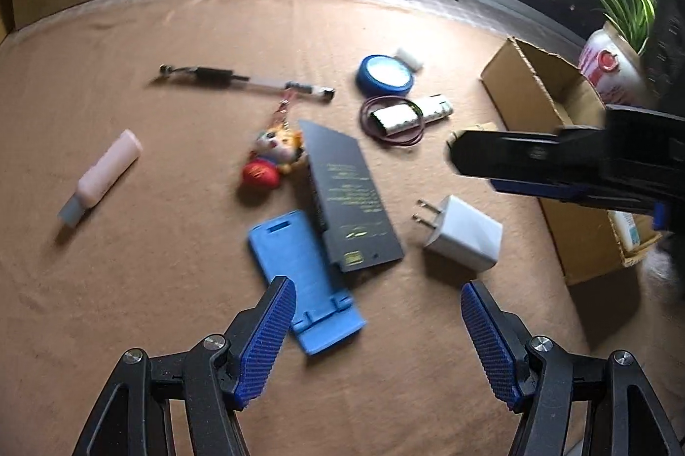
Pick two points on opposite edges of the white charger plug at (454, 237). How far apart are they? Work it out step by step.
Real span ≈ 3.8 cm
Edge pixels: (445, 257), (469, 205)
Span in the image = √((469 - 445)² + (257 - 205)²) = 57 px
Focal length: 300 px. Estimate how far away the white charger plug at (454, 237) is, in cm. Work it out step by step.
Distance from the camera = focal length · real span / span in the image = 300 · 3.8 / 57 = 20.0 cm
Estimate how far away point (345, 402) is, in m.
0.139
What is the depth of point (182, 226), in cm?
15.0
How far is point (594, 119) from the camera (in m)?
0.330
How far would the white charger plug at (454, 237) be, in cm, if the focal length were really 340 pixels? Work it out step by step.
Distance from the camera = focal length · real span / span in the image = 340 · 3.8 / 57 = 22.7 cm
